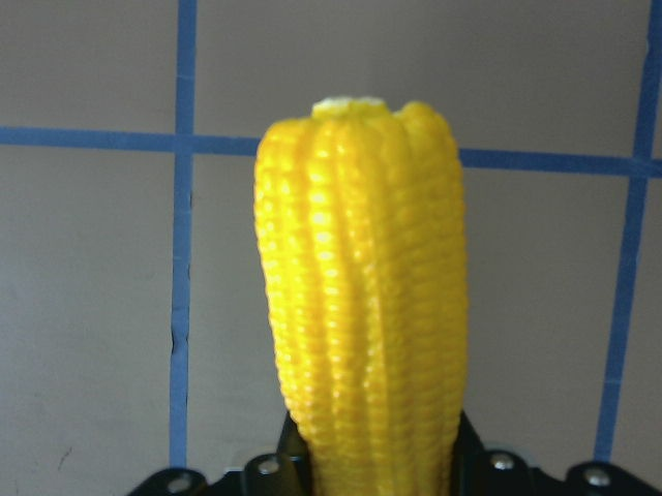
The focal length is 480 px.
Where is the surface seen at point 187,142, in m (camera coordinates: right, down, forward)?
(-0.079, -0.056, 0.255)

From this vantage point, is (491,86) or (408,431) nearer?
(408,431)

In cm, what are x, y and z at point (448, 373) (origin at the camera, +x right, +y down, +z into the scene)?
(2.9, 3.3, 12.3)

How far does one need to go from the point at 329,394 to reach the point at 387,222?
46 mm

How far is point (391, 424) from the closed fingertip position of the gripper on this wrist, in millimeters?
43

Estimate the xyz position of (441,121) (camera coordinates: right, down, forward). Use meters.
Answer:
(0.026, -0.030, 0.116)

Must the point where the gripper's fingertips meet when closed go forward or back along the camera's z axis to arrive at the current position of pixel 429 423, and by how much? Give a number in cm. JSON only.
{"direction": "back", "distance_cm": 3.7}

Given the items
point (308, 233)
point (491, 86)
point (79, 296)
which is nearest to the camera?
point (308, 233)

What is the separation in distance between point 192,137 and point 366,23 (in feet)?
0.35

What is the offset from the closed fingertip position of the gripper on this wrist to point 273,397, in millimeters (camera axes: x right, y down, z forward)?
(-47, 27, 111)

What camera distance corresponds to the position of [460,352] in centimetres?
12.4

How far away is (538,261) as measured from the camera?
255 millimetres

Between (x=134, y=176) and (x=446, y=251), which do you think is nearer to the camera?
(x=446, y=251)

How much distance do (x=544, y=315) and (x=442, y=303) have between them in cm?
16.7

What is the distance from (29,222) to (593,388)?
0.33 metres

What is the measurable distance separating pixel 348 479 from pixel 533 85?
210 mm

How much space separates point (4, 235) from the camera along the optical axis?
26.6cm

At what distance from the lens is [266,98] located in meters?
0.25

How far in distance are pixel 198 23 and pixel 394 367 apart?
21.3cm

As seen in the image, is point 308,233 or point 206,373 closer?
point 308,233

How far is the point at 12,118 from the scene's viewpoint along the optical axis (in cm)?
25.8

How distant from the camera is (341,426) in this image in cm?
12.2

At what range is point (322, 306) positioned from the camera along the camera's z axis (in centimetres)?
11.4

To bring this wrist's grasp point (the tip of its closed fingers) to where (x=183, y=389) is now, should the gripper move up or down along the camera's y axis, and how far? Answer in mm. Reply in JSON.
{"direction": "down", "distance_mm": 23}

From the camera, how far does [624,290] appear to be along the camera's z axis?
255 mm

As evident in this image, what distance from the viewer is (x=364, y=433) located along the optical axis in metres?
0.12

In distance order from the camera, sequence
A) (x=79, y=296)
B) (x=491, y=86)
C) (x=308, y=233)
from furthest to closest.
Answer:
(x=79, y=296) > (x=491, y=86) > (x=308, y=233)
